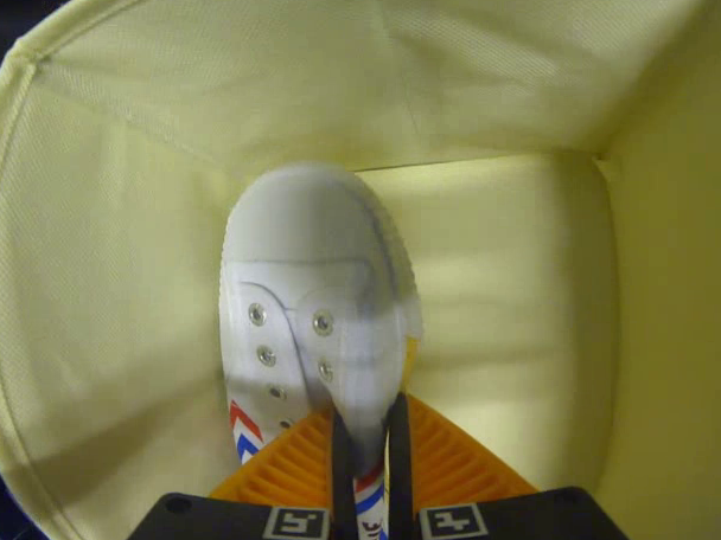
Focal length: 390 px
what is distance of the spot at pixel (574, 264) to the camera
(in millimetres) around 181 millimetres
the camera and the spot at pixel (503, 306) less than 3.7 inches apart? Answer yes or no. no
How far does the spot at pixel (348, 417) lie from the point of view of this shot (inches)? around 4.9 inches
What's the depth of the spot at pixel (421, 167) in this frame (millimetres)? around 198 millimetres
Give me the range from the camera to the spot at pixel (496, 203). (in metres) around 0.190 metres
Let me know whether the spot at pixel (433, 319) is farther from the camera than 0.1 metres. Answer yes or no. yes
